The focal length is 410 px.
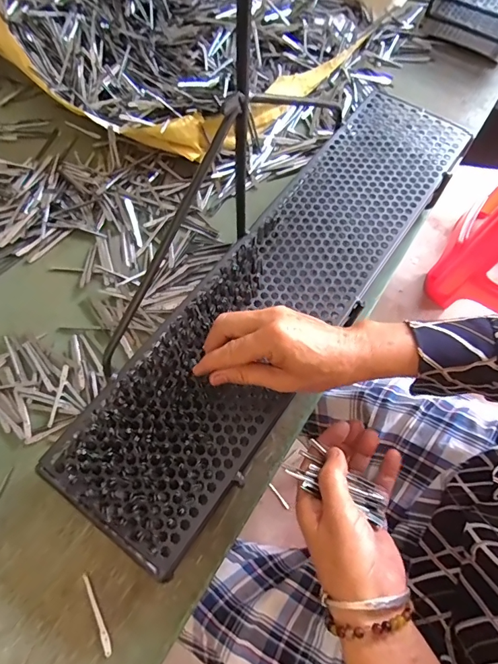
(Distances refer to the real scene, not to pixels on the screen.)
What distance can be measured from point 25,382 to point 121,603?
0.792 ft

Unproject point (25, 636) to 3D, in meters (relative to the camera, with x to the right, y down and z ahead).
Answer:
(-0.193, 0.262, 0.351)

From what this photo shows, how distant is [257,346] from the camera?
308 millimetres

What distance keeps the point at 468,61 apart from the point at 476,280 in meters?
0.55

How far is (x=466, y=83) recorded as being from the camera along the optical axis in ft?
2.22

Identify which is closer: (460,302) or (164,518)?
(164,518)

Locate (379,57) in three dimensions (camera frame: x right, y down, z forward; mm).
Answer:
(221, -465, 691)

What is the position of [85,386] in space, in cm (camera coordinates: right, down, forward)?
(-17.7, 5.9, 44.1)

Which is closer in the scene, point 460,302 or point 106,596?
point 106,596

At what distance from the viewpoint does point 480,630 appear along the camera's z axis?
0.900 ft

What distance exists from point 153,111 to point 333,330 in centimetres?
40.1

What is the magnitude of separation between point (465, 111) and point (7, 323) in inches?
28.56

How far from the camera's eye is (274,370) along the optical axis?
0.32m

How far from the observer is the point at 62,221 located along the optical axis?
1.748ft

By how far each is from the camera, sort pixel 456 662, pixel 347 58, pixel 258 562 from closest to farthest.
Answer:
pixel 456 662
pixel 258 562
pixel 347 58

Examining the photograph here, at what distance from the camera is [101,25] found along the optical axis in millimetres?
603

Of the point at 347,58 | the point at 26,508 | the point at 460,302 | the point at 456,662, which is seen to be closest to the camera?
the point at 456,662

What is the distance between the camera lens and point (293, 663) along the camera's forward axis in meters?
0.38

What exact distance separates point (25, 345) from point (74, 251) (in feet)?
0.43

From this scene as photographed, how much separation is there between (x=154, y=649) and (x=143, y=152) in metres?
0.59

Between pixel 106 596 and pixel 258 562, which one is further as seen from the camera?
pixel 258 562

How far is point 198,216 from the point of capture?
545mm

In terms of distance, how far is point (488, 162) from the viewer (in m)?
0.82
